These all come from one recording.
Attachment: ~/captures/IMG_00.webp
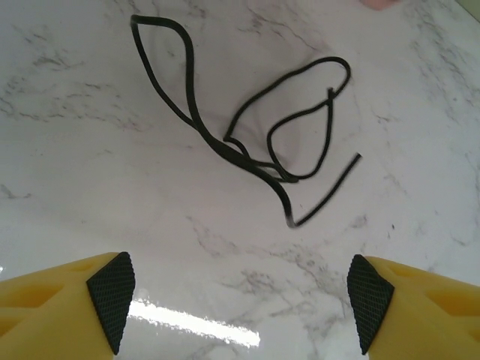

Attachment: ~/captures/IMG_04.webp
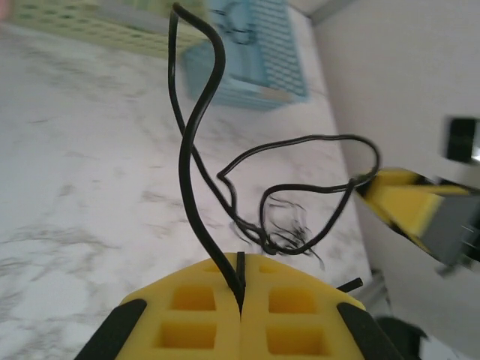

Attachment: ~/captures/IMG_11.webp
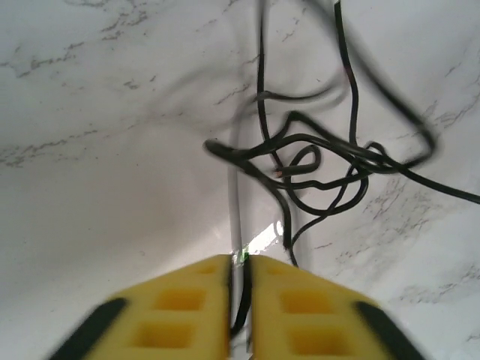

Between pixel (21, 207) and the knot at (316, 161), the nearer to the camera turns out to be pixel (21, 207).
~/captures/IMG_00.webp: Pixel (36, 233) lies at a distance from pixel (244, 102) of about 12.2 centimetres.
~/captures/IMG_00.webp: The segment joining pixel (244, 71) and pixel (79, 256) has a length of 12.7 centimetres.
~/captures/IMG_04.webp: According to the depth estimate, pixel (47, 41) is 30.3 centimetres from the camera.
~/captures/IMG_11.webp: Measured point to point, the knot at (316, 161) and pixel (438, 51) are 9.2 centimetres apart.
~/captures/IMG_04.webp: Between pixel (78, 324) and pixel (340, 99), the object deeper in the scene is pixel (340, 99).
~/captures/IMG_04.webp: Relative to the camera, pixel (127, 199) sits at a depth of 32.6 centimetres.
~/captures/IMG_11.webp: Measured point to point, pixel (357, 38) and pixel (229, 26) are 6.1 centimetres apart.
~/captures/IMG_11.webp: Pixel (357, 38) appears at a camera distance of 13.2 centimetres.
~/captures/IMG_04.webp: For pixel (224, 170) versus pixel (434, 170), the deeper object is pixel (434, 170).
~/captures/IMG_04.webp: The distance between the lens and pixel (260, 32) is 55.6 centimetres.
